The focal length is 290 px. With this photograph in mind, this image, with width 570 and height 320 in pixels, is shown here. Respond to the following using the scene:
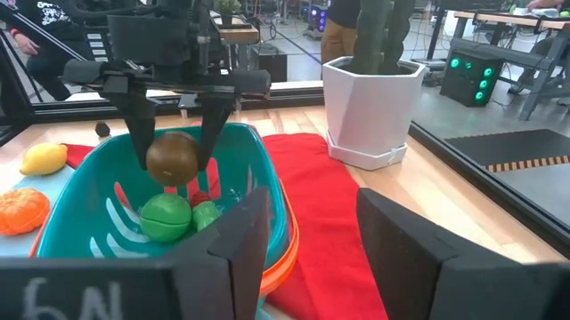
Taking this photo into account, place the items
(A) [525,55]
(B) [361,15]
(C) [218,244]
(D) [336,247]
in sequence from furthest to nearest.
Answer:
(A) [525,55] → (B) [361,15] → (D) [336,247] → (C) [218,244]

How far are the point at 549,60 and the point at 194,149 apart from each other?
3.793 m

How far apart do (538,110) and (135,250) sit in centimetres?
403.7

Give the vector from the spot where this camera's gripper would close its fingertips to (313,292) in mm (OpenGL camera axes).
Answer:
(16, -101, -146)

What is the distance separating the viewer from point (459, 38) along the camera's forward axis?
3.500 metres

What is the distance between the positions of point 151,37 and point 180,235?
189 millimetres

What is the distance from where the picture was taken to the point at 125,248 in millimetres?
286

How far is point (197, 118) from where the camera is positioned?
0.598m

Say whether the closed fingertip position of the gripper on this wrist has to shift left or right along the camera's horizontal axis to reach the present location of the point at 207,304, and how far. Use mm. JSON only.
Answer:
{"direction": "left", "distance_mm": 24}

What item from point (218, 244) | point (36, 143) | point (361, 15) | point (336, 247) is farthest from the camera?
point (36, 143)

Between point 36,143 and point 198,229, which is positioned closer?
point 198,229

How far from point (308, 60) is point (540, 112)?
267.2 centimetres

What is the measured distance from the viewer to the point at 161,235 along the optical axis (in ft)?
0.930

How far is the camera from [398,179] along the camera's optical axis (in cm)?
41.4

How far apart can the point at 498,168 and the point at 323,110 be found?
2.087 metres

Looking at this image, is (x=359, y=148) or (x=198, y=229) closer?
(x=198, y=229)

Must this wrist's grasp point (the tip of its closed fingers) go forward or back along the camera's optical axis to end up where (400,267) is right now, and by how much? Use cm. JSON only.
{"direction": "back", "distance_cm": 3.3}

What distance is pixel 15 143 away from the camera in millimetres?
503

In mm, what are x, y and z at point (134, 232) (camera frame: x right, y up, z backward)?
(-159, -79, -306)

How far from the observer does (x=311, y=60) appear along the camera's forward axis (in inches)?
155.89

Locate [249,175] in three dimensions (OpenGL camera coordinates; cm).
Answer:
(-4.0, -2.0, -33.5)

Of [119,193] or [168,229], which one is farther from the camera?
[119,193]

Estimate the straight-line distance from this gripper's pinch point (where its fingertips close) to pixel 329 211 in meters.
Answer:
0.250

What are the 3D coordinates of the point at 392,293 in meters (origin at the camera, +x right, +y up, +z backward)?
(0.030, -0.038, -0.080)

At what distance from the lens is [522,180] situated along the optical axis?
6.428ft

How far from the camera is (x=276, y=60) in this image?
258.8 centimetres

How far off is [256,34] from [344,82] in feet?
5.458
